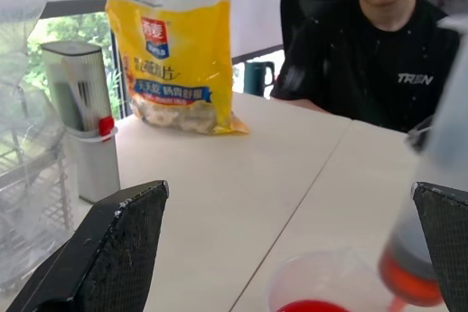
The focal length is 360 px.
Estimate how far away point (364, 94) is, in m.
0.96
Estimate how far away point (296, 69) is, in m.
0.94
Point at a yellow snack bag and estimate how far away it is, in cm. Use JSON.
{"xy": [168, 7], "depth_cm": 48.1}
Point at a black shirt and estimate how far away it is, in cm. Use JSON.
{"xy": [369, 74], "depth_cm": 93.6}
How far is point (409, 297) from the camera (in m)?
0.18
